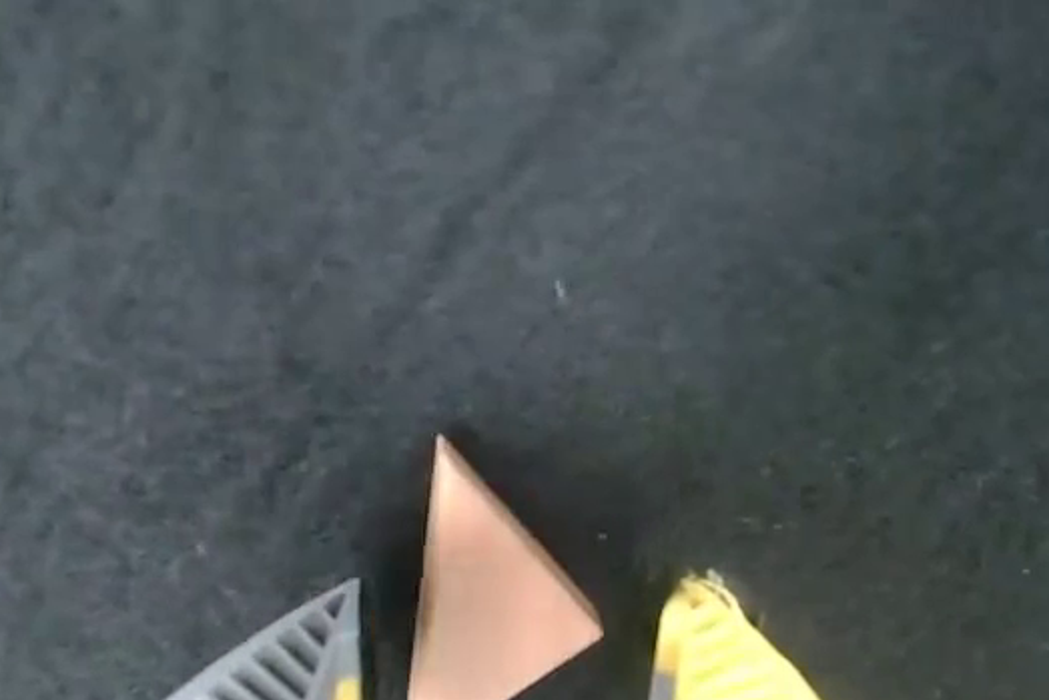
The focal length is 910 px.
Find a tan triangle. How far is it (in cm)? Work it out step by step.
Pixel: (480, 604)
Endpoints: (419, 599), (599, 618)
Apparent size = √((599 − 419)² + (618 − 599)²) = 181 px
Real size ≈ 2.5 cm
Depth = focal length × real size ÷ apparent size = 910 × 2.5 ÷ 181 = 12.6 cm
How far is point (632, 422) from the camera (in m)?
0.117
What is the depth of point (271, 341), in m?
0.112
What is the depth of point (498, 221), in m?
0.107
